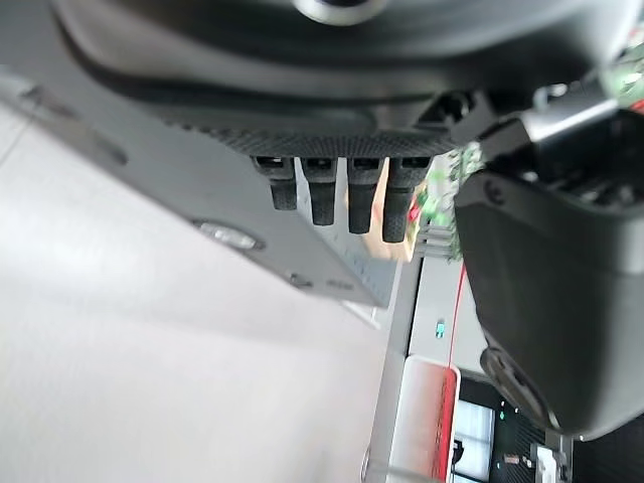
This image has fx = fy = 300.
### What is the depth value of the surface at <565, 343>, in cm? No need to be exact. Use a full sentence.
In camera coordinates, the surface at <565, 343> has a depth of 7cm.

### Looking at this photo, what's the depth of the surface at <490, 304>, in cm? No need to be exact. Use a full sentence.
Looking through the camera, the surface at <490, 304> is about 8cm away.

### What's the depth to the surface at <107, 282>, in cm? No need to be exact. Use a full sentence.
The surface at <107, 282> sits 65cm from the camera.

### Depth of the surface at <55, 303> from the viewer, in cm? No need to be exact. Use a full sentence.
Relative to the camera, the surface at <55, 303> sits at a depth of 57cm.

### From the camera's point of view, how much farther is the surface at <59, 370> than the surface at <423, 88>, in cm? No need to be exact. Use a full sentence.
Relative to the surface at <423, 88>, the surface at <59, 370> is further back by 54cm.

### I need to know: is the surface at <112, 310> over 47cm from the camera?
yes

